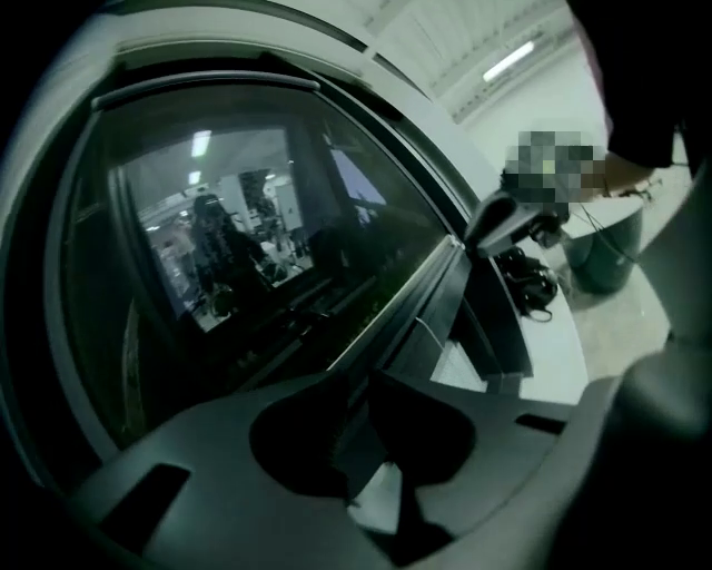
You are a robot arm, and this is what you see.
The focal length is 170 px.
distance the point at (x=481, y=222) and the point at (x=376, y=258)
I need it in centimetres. about 16.6 centimetres
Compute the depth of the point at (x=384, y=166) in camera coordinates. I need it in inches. about 14.9 inches
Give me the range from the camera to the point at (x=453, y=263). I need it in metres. about 0.338 metres
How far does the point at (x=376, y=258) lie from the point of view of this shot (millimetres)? about 254 millimetres
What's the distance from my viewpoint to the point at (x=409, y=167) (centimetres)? about 42.3 centimetres
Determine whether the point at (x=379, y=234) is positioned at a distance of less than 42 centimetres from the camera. yes
